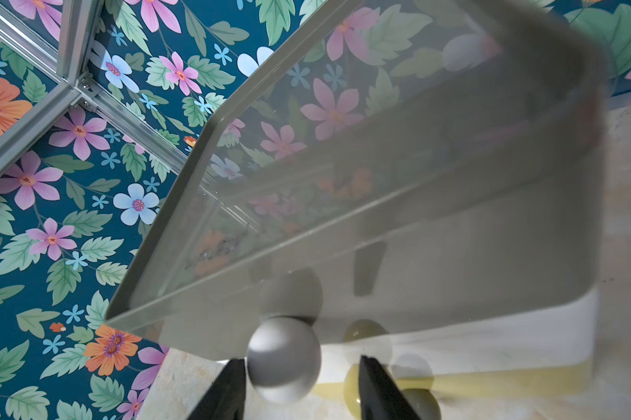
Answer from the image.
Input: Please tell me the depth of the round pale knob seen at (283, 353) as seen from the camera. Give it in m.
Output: 0.091 m
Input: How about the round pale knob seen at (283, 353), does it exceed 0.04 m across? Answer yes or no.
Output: No
